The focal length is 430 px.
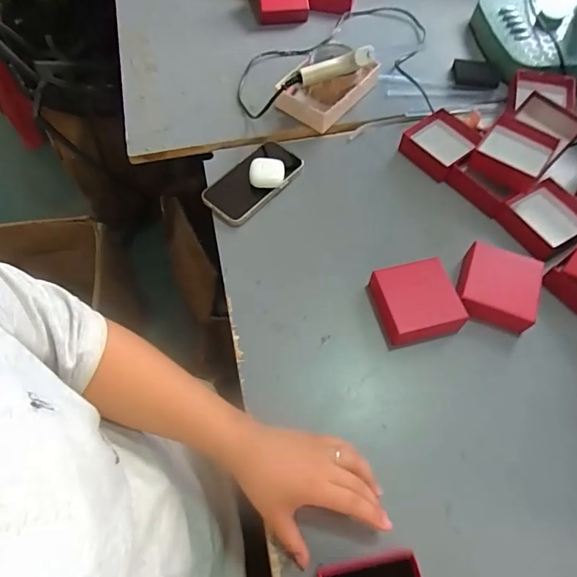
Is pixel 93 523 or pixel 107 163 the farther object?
pixel 107 163

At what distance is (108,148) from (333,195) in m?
0.73

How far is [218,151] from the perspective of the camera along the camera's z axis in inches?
26.21

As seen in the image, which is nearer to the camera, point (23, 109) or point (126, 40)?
point (126, 40)

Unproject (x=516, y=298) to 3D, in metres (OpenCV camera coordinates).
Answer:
(0.270, 0.012, 0.512)

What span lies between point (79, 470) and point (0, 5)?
59.80 inches

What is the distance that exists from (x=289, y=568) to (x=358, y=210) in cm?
48.3

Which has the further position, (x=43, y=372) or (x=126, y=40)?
(x=126, y=40)

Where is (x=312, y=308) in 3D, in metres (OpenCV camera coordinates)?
(0.029, 0.024, 0.531)

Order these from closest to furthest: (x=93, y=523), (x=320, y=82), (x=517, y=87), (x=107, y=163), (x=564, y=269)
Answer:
1. (x=93, y=523)
2. (x=564, y=269)
3. (x=320, y=82)
4. (x=517, y=87)
5. (x=107, y=163)

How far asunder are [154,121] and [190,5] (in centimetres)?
39.4

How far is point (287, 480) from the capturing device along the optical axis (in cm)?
39.3

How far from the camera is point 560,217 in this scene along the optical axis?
619 mm

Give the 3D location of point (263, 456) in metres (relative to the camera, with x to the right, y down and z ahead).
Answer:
(-0.024, 0.156, 0.400)

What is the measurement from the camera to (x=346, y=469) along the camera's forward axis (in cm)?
41.9

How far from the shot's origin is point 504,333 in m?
0.53

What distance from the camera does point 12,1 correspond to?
4.101ft

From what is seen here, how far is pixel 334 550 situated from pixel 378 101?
645mm

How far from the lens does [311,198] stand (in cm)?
66.9

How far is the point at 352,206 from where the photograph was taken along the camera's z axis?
0.68 meters

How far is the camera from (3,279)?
333 millimetres

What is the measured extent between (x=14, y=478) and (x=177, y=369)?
0.19 metres

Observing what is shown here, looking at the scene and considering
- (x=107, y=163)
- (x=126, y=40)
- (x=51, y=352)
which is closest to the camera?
(x=51, y=352)
